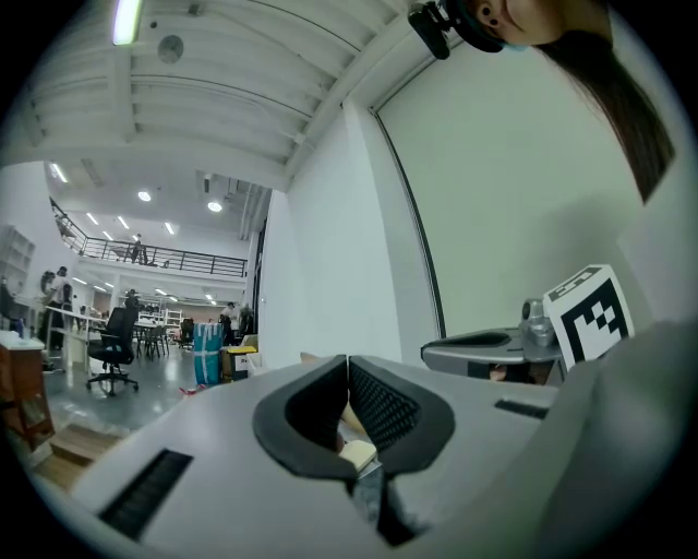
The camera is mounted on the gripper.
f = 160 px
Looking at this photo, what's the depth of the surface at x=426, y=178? 0.620 meters
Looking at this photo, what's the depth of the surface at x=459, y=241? 0.505 meters
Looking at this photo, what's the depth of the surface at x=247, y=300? 5.326 meters
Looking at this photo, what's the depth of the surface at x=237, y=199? 4.875 meters
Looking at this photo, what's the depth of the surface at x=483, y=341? 0.132 meters
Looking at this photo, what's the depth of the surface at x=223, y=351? 2.080 meters
